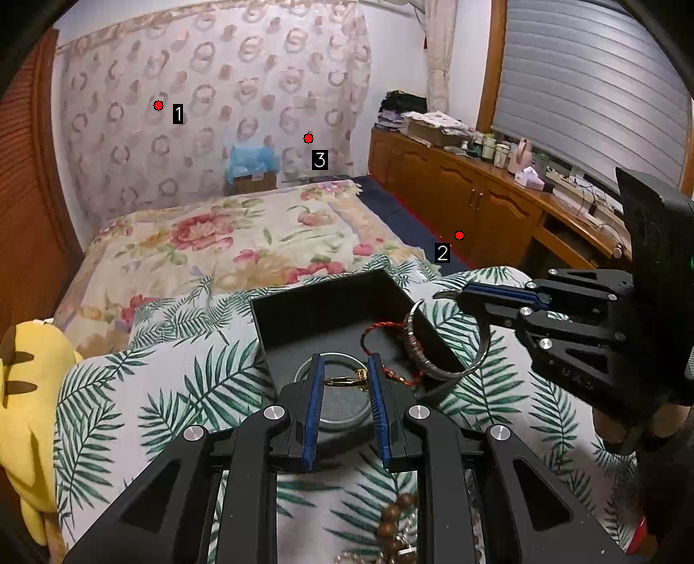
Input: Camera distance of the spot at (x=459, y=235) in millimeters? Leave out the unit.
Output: 1458
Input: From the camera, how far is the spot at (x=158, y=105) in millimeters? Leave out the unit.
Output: 1057
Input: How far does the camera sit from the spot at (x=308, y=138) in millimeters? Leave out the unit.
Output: 1725
